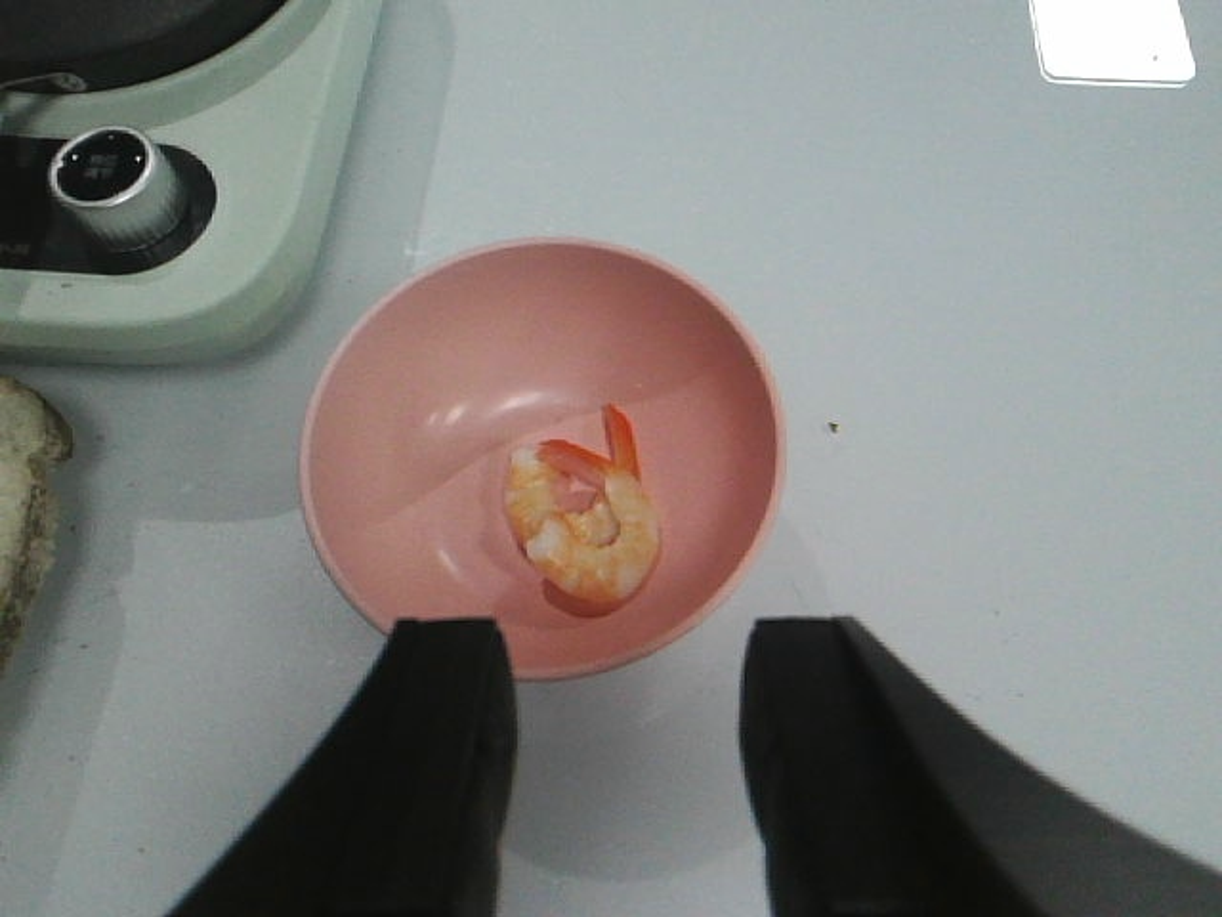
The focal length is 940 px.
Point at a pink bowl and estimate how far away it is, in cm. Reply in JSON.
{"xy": [503, 348], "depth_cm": 31.3}
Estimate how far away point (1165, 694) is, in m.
0.286
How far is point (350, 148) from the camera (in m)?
0.388
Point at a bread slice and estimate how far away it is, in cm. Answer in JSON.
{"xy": [35, 438], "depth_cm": 29.4}
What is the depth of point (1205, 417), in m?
0.326
